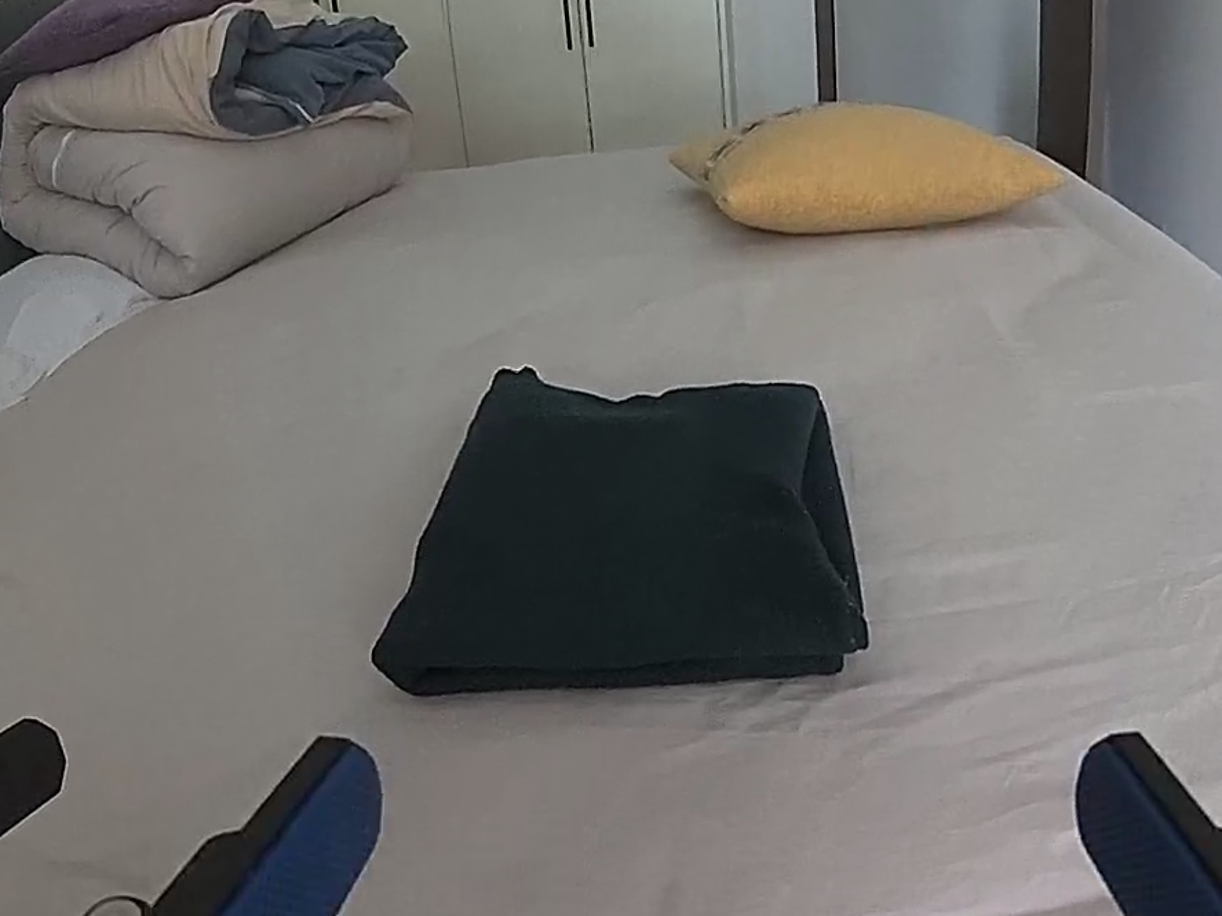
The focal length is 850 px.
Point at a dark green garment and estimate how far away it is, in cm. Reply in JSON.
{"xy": [644, 540], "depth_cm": 47.6}
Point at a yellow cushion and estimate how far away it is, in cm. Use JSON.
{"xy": [835, 168], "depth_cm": 96.9}
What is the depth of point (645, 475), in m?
0.523
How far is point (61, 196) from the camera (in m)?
1.112
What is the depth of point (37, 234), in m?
1.129
